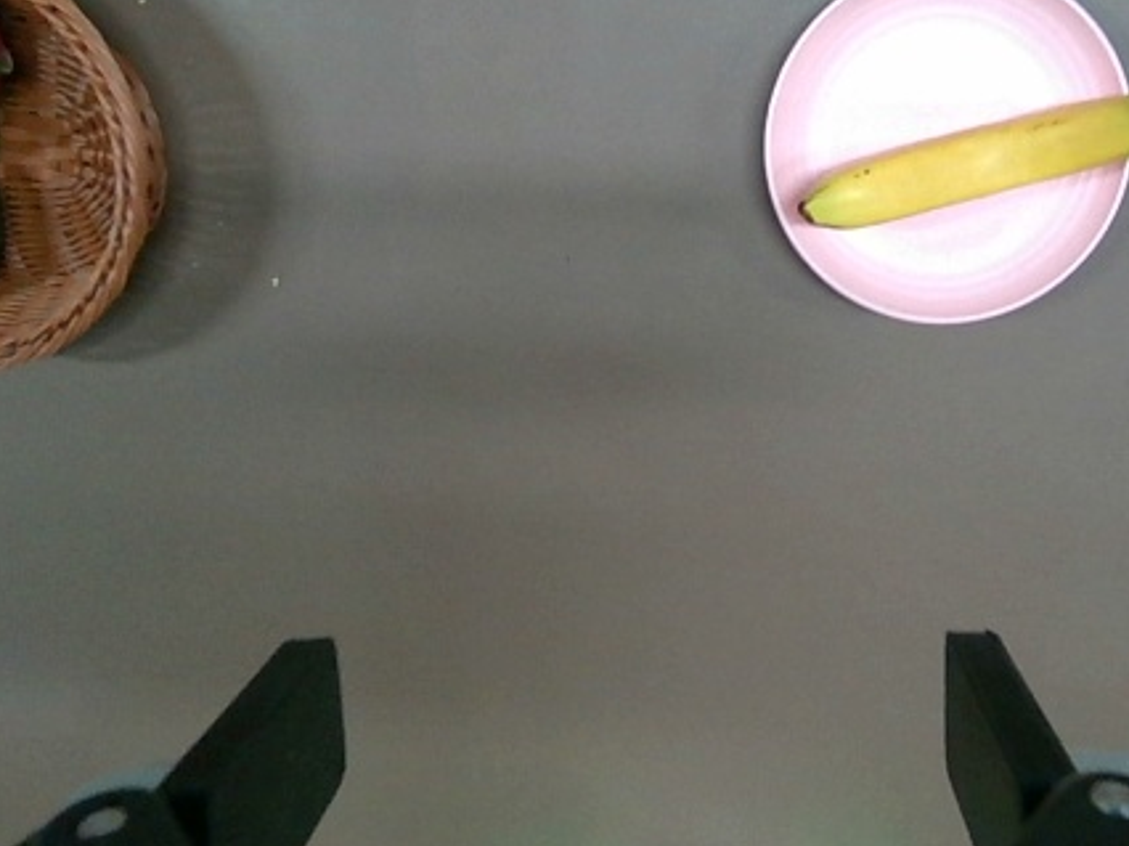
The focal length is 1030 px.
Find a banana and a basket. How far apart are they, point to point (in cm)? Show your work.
Banana: pixel (966, 165), depth ≈ 54.2 cm
Basket: pixel (78, 168), depth ≈ 58.6 cm
Offset in the image plane ≈ 49.9 cm
Depth offset = 58.6 − 54.2 = 4.4 cm
Total distance = √(offset in the image plane² + depth offset²) = √(49.9² + 4.4²) = 50.1 cm
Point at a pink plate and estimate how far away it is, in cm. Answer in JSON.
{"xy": [936, 46], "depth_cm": 55.9}
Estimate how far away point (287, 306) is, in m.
0.63
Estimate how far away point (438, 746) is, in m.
0.69
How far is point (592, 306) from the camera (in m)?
0.61
